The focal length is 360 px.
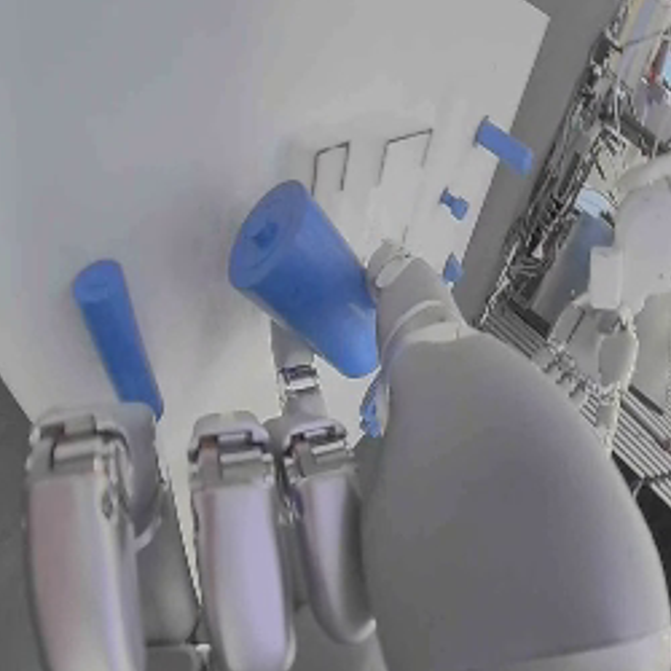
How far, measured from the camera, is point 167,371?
14.1 cm

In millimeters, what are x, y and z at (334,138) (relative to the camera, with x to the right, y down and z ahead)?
(-2, -68, 149)

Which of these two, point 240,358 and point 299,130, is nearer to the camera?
point 299,130

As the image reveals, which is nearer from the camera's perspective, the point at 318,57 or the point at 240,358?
the point at 318,57

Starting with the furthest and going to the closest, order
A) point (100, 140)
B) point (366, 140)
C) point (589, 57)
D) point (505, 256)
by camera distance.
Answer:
1. point (505, 256)
2. point (589, 57)
3. point (366, 140)
4. point (100, 140)

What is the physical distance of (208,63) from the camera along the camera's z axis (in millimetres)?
93

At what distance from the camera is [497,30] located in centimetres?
19.4

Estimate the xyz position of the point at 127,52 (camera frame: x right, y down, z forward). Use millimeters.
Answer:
(-54, -56, 75)

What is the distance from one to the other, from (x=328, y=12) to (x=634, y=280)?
0.340m

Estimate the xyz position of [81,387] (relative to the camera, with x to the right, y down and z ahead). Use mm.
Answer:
(-88, 12, 110)

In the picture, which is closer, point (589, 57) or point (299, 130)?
point (299, 130)

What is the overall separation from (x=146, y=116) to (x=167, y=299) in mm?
53

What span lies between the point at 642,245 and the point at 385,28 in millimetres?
301

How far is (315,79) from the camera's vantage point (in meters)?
0.125

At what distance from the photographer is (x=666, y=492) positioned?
1013 mm

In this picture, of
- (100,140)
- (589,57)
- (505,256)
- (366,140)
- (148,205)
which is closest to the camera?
(100,140)

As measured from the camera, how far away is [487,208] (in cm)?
39.5

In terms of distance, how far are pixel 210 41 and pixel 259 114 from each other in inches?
1.12

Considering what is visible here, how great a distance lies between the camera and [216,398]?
0.174m

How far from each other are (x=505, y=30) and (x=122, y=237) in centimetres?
25.1

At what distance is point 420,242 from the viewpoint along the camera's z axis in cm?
26.6

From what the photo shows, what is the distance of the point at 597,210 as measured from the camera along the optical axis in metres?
1.017

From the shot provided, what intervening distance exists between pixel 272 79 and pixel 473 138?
0.614ft
